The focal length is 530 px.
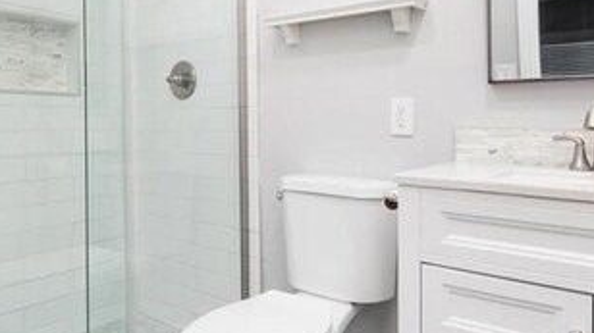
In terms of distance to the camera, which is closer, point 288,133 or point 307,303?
point 307,303

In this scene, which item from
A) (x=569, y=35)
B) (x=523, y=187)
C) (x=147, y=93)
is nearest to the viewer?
(x=523, y=187)

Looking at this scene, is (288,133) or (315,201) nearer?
(315,201)

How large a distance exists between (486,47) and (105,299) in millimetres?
1356

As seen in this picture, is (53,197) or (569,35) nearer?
(569,35)

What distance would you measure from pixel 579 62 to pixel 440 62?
364 millimetres

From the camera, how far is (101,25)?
159 cm

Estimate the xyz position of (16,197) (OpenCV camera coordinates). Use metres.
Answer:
(-1.02, 0.11, 1.93)

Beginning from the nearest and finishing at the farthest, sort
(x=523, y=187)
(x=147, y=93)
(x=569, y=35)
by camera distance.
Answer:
(x=523, y=187)
(x=569, y=35)
(x=147, y=93)

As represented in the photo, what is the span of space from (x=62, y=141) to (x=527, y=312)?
168 centimetres

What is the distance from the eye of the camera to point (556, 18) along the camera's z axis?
1.34 m

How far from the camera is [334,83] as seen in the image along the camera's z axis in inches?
68.1

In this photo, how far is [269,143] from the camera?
1.92 m

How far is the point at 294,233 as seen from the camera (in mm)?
1607

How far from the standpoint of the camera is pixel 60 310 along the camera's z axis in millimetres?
1946

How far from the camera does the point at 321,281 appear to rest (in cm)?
155

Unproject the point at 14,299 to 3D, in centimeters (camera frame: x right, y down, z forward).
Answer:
(-101, 47, 193)

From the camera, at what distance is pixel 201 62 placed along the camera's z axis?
6.23ft

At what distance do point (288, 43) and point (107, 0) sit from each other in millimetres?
600

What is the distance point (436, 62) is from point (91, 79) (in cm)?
102

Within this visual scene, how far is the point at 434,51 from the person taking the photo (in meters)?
1.53

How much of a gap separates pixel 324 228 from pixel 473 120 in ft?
1.71

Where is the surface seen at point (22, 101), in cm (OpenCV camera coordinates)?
(-100, -24, 193)
